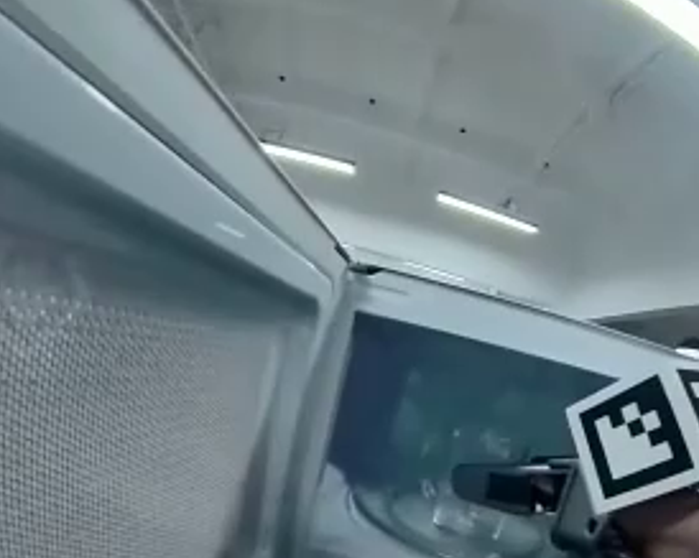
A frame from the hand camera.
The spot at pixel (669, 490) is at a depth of 11 centimetres.
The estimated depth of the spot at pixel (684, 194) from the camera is 315 centimetres.
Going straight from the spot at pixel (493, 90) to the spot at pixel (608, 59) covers 122 centimetres.
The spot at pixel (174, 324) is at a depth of 14 centimetres.
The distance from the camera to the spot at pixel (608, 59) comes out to 274 centimetres.
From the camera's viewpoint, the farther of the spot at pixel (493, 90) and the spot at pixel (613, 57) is the spot at pixel (493, 90).
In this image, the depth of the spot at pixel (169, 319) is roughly 13 centimetres.
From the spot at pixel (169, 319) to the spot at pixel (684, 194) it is 469 centimetres.
